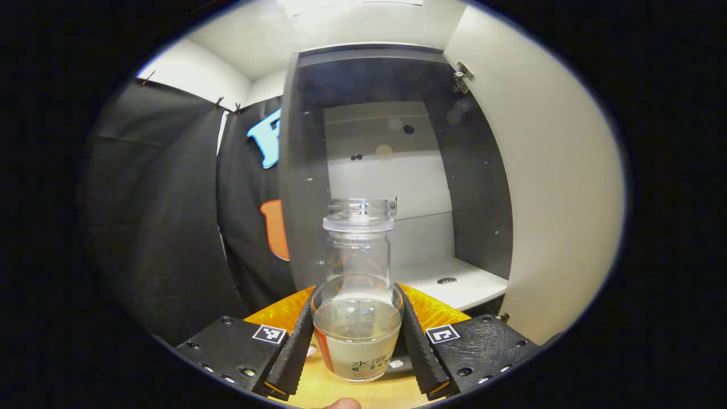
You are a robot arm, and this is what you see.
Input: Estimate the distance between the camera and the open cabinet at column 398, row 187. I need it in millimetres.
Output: 490 millimeters.
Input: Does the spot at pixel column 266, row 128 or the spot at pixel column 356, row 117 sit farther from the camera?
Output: It's the spot at pixel column 266, row 128.
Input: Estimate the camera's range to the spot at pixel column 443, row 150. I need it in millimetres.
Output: The spot at pixel column 443, row 150 sits about 469 millimeters away.
